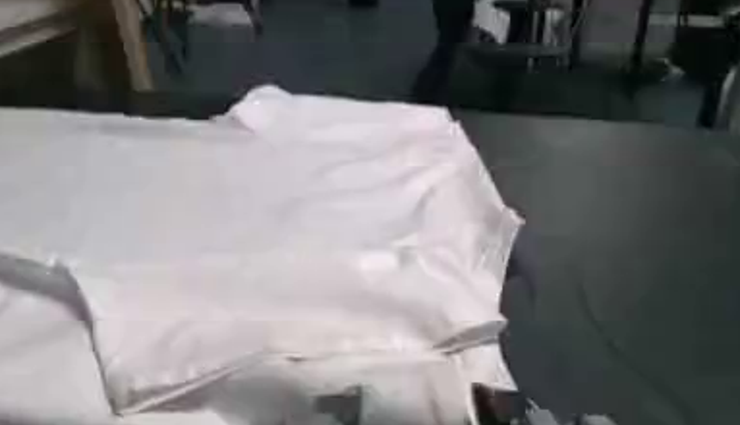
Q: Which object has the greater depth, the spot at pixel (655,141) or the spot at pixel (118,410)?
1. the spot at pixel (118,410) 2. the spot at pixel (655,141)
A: 2
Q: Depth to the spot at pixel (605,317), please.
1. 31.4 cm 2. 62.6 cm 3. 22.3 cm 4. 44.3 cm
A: 1
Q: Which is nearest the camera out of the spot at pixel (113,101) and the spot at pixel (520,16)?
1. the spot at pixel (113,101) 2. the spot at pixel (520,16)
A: 1
